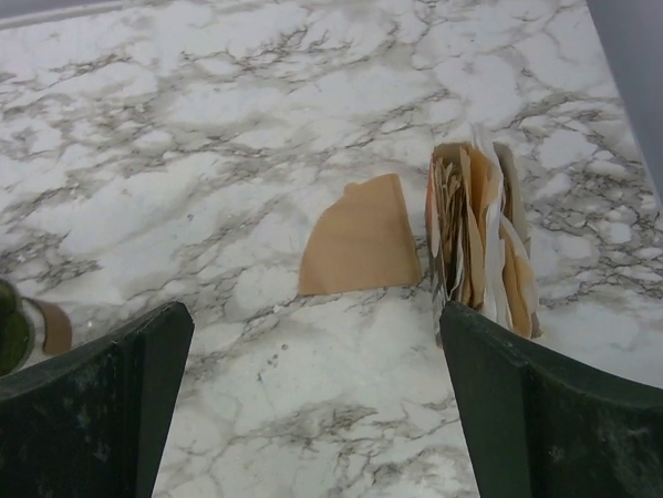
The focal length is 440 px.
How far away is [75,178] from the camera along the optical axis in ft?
1.550

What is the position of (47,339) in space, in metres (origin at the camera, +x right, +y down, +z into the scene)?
(-0.210, 0.067, 0.315)

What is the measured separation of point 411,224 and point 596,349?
20.1 centimetres

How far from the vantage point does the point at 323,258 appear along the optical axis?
0.425 meters

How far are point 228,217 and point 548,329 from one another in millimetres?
326

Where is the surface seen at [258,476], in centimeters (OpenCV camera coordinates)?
(-6.5, 20.1, 37.7)

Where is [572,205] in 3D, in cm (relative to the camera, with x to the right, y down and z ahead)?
(23.6, -4.3, 42.2)

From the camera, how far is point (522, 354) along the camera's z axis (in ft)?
0.304

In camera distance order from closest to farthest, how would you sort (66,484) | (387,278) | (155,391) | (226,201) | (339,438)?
1. (66,484)
2. (155,391)
3. (339,438)
4. (387,278)
5. (226,201)

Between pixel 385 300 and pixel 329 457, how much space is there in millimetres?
149

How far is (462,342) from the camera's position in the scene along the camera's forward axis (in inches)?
4.88

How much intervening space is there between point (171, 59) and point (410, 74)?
0.910ft

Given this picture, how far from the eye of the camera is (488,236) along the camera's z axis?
22.5cm

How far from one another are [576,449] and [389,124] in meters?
0.428

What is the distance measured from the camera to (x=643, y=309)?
0.391 meters

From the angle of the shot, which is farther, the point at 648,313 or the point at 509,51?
the point at 509,51

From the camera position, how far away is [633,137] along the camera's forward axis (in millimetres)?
437

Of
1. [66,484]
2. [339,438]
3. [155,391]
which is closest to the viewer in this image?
[66,484]

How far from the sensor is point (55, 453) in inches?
3.00

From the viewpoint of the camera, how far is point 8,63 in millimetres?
523

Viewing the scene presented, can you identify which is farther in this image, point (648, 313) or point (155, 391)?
point (648, 313)

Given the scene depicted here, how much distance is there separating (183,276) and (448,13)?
1.353 feet

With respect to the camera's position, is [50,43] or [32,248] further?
[50,43]
